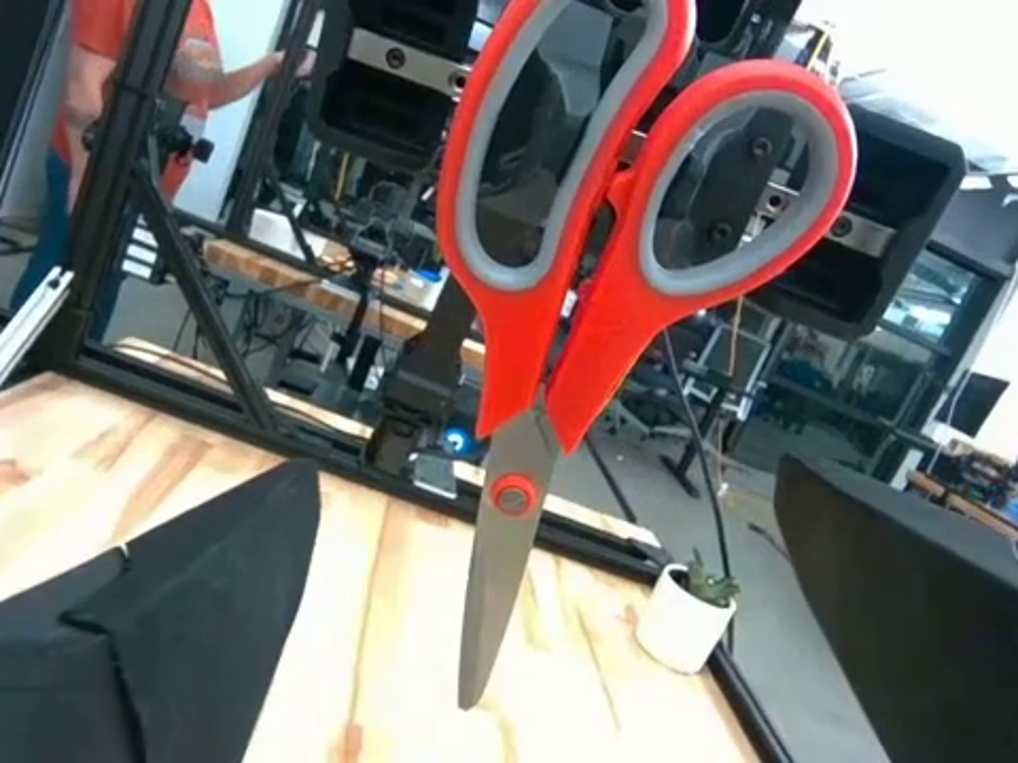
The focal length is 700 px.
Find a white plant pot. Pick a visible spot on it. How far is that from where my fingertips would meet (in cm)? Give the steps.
Where the fingertips would meet: pixel (566, 494), depth ≈ 10.9 cm
White plant pot: pixel (679, 632), depth ≈ 66.0 cm
Forward = object depth - fingertip depth = 66.0 - 10.9 = 55.1 cm
Right of the fingertips ≈ 16.2 cm
Down from the fingertips ≈ 22.7 cm
Straight-line distance = sqrt(forward^2 + right^2 + down^2) = sqrt(55.1^2 + 16.2^2 + 22.7^2) = 61.8 cm
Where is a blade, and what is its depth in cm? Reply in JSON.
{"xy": [524, 454], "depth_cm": 13.9}
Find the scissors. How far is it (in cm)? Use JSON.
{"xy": [537, 410], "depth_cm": 13.6}
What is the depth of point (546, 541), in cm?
80.6
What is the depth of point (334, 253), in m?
1.979
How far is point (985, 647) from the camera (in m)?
0.069
